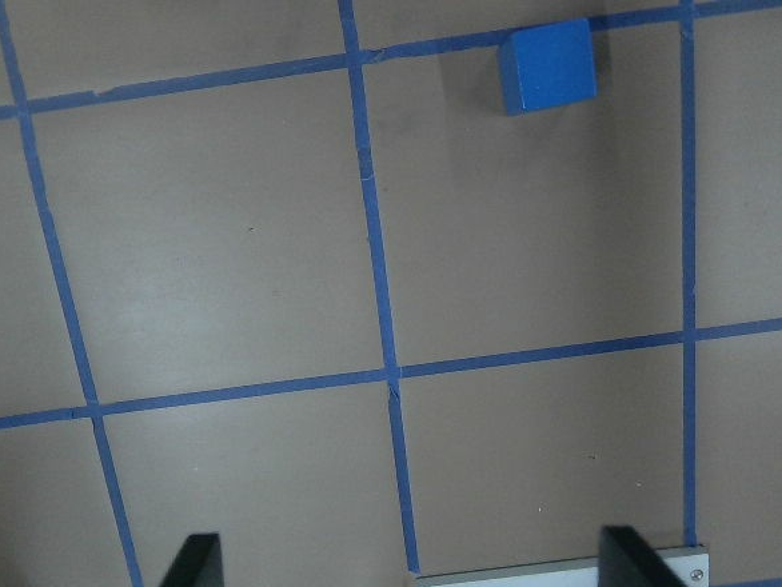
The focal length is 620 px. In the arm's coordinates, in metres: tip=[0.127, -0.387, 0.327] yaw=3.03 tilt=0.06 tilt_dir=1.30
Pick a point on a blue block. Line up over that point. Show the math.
Blue block: pixel (546, 60)
Spot straight below the gripper: (380, 319)
Offset right in the picture ≈ 0.108 m
Offset up in the picture ≈ 0.178 m
Picture right, in the arm's axes = (cos(yaw), sin(yaw)) = (cos(3.03), sin(3.03)) = (-0.994, 0.111)
Picture up, in the arm's axes = (-sin(yaw), cos(yaw)) = (-0.111, -0.994)
Move = offset right * picture right + offset up * picture up = 0.108 * (-0.994, 0.111) + 0.178 * (-0.111, -0.994) = (-0.127, -0.165) m
New position = tip + move = (0.127, -0.387) + (-0.127, -0.165) = (0.000, -0.552) m
Length of the move = sqrt((-0.127)^2 + (-0.165)^2) = 0.208 m
Lined up already (within 0.02 m)? 0.208 >= 0.02, so no
